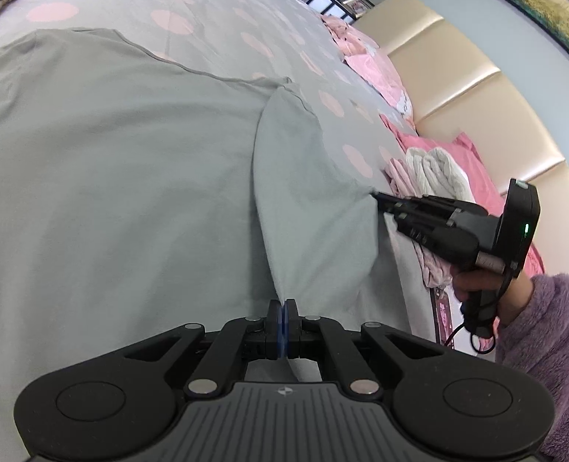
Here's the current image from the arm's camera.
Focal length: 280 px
Measured in 3D, the distance from the spot at (128, 114) to the padded cream headboard near (479, 97) is 1222 millimeters.
Measured in 3D, the distance from the spot at (473, 331) to the spot at (423, 29) is 1481 millimeters.
Looking through the camera, the padded cream headboard near (479, 97) is about 828 millimeters away.
The spot at (180, 361) sits 68 millimeters from the camera.
Out of the spot at (423, 29) and the spot at (421, 166), the one further from the camera is the spot at (423, 29).
The spot at (128, 114) and the spot at (55, 296) differ in depth, and the closer of them is the spot at (55, 296).
